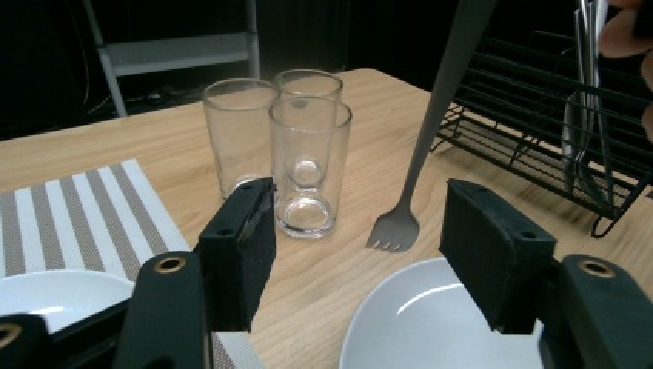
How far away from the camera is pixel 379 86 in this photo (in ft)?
2.00

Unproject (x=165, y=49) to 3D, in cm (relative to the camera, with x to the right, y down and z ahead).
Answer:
(-80.4, -67.6, 165.0)

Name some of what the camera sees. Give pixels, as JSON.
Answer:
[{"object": "fork", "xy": [422, 157]}]

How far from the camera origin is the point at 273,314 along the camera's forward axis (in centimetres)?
23.5

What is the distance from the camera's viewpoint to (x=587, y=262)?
64mm

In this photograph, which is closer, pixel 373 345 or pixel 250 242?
pixel 250 242

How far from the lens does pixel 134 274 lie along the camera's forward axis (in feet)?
0.83

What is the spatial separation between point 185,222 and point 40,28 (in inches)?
54.25

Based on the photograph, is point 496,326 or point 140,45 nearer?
point 496,326

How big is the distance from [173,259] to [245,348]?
0.17 m

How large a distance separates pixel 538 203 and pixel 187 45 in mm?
1800

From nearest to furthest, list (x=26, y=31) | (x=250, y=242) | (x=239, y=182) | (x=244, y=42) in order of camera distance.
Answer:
(x=250, y=242) → (x=239, y=182) → (x=26, y=31) → (x=244, y=42)

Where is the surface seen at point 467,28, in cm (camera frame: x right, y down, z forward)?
(4.6, -5.2, 10.9)

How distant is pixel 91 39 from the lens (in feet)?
5.19

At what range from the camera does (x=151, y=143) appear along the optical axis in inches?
15.81

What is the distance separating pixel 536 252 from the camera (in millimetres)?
68

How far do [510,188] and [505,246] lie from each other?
0.35 meters

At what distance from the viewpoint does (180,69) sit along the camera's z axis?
6.587ft
